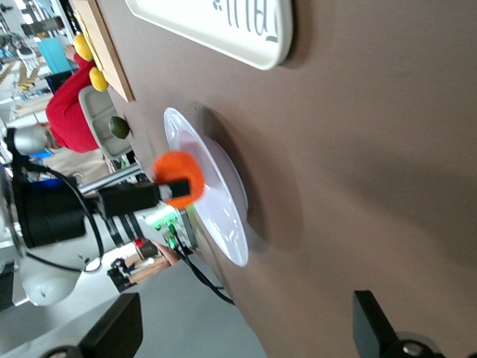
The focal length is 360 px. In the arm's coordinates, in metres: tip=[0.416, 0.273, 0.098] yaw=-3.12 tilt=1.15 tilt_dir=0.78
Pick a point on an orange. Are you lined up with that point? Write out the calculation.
Orange: at (178, 177)
Where the gripper would land if lowered vertically: (400, 202)
Gap right in the picture ≈ -0.254 m
Gap up in the picture ≈ -0.173 m, ignoring height (the point only appears above the landing spot because of the viewpoint)
Picture right, in the arm's axes = (cos(yaw), sin(yaw)) = (cos(-3.12), sin(-3.12)) = (-1.000, -0.022)
Picture up, in the arm's axes = (-sin(yaw), cos(yaw)) = (0.022, -1.000)
Move = gap right * picture right + gap up * picture up = -0.254 * (-1.000, -0.022) + (-0.173) * (0.022, -1.000) = (0.250, 0.179) m
New position = tip + move = (0.416, 0.273) + (0.250, 0.179) = (0.666, 0.452) m
Length of the move = sqrt(0.250^2 + 0.179^2) = 0.307 m
Lined up (within 0.02 m)? 0.307 >= 0.02, so no
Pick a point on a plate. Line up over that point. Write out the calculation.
Plate: at (221, 211)
Where the gripper would land if lowered vertically: (400, 202)
Gap right in the picture ≈ -0.232 m
Gap up in the picture ≈ -0.249 m
Picture right, in the arm's axes = (cos(yaw), sin(yaw)) = (cos(-3.12), sin(-3.12)) = (-1.000, -0.022)
Picture up, in the arm's axes = (-sin(yaw), cos(yaw)) = (0.022, -1.000)
Move = gap right * picture right + gap up * picture up = -0.232 * (-1.000, -0.022) + (-0.249) * (0.022, -1.000) = (0.227, 0.254) m
New position = tip + move = (0.416, 0.273) + (0.227, 0.254) = (0.643, 0.527) m
Length of the move = sqrt(0.227^2 + 0.254^2) = 0.341 m
Lined up already (within 0.02 m)? 0.341 >= 0.02, so no
